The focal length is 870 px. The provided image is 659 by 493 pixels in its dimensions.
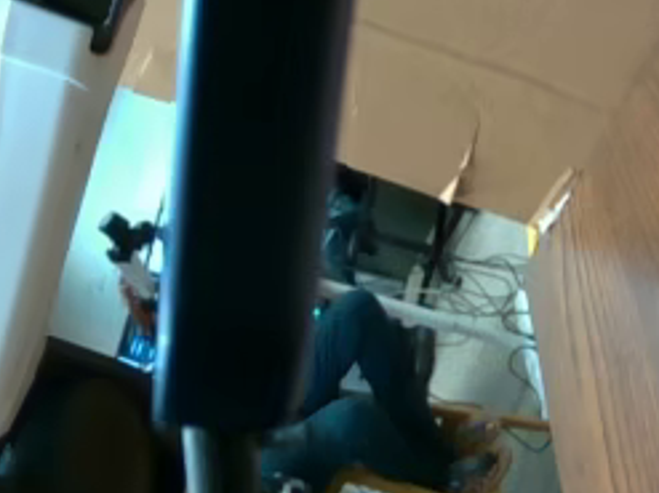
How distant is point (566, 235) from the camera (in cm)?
86.5

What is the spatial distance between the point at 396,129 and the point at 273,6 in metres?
0.84

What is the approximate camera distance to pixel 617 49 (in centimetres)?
81.9

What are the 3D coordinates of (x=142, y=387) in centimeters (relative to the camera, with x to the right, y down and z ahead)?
(-8.6, 6.4, 38.9)

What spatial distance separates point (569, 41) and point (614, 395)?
13.12 inches

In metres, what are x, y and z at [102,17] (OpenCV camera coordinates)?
(-0.061, -0.061, 0.228)

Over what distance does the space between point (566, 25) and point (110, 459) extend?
0.63m

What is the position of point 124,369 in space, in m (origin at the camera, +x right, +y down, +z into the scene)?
(-0.095, 0.056, 0.391)

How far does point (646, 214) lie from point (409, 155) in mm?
255

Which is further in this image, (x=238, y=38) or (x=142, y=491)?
(x=142, y=491)

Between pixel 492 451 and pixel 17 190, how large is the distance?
9.218 ft

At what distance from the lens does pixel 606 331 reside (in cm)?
72.6

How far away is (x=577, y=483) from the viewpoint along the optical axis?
69.6cm

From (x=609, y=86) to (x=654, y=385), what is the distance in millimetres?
324

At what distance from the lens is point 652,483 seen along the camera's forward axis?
1.958ft

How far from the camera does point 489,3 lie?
810mm

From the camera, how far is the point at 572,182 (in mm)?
893

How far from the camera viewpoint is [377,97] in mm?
867

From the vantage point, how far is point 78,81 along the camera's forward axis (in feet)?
0.79
